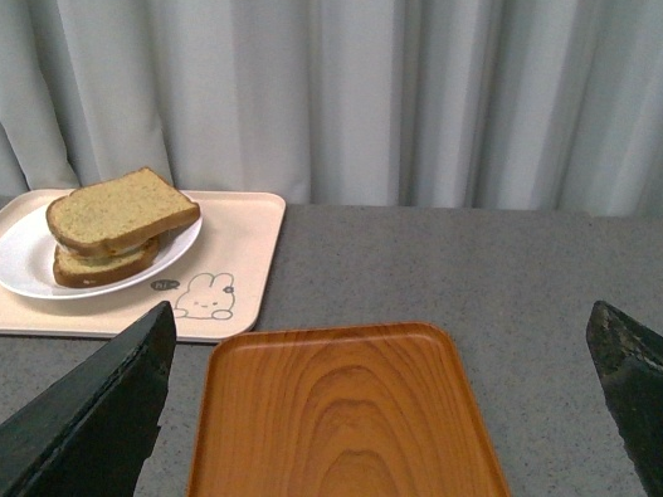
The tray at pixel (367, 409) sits 0.340 metres from the gripper's fingertips.
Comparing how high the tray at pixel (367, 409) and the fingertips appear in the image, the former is lower.
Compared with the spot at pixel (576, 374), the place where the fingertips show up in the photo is higher.
